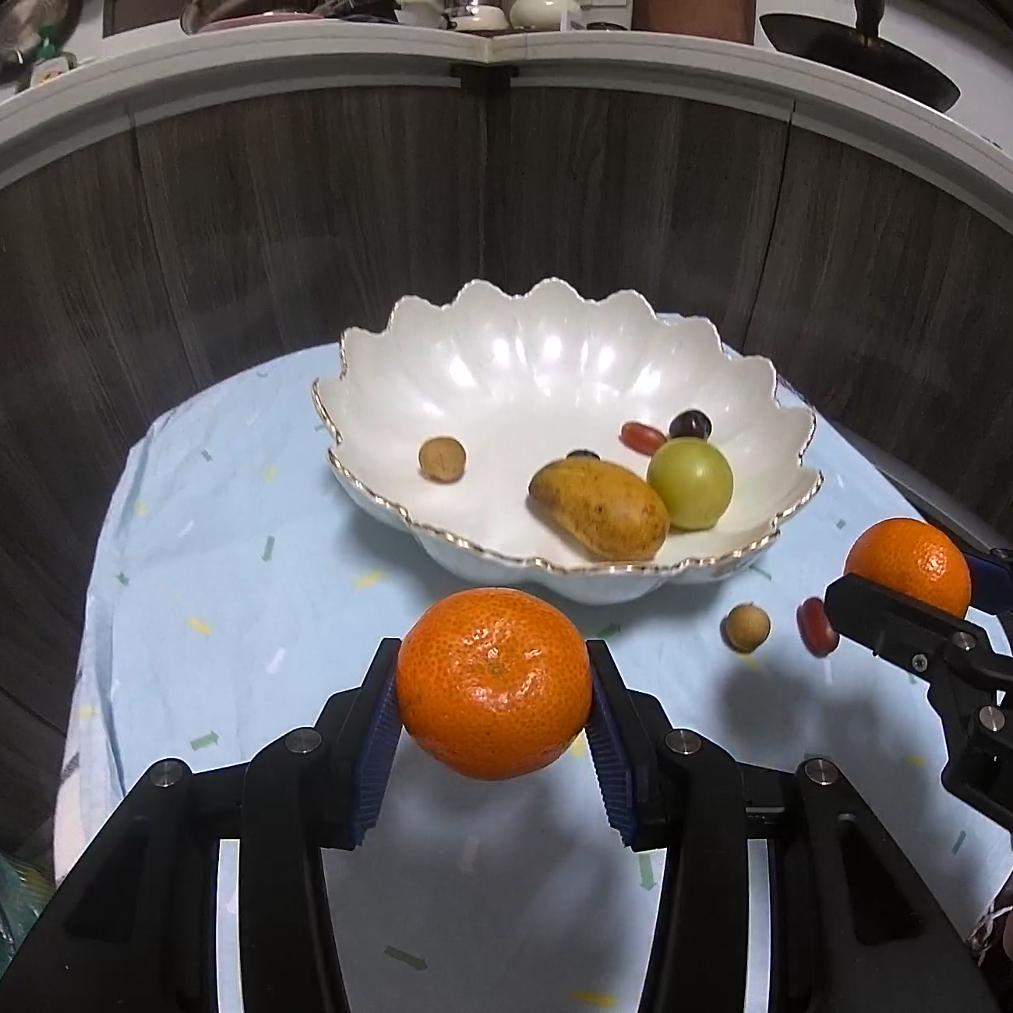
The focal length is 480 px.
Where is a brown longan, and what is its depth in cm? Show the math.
Location: (441, 459)
Endpoints: (418, 460), (466, 460)
Size in the image = 466 - 418 = 48 px
True size ≈ 2.6 cm
Distance = focal length × true size / size in the image = 480 × 2.6 / 48 = 26.0 cm
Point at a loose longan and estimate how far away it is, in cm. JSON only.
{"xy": [746, 628], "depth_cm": 20.0}
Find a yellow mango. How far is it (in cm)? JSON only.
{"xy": [600, 511], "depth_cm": 21.6}
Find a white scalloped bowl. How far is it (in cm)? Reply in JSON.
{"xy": [538, 365], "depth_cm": 34.9}
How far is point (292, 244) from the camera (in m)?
0.392
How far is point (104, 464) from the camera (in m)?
0.343
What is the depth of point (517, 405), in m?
0.334
